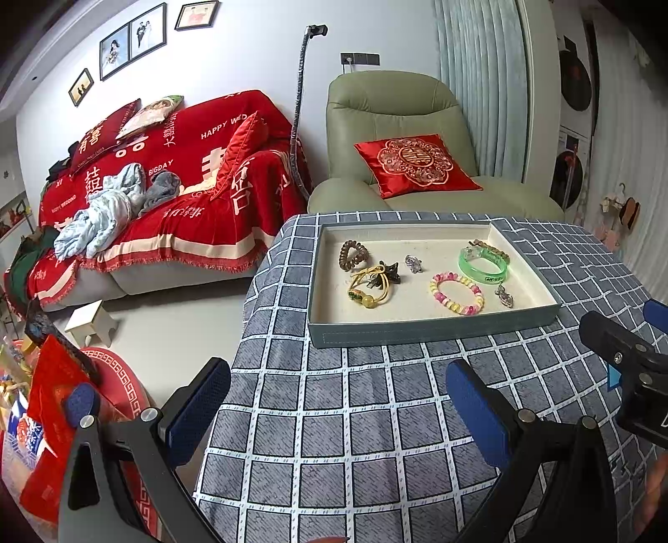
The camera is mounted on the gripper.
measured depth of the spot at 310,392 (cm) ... 21.5
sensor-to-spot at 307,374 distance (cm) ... 23.1
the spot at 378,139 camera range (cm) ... 106.5
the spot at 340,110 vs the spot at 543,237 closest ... spot at 543,237
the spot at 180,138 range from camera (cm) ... 114.4
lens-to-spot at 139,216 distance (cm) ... 95.5
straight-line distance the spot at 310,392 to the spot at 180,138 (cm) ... 162.5
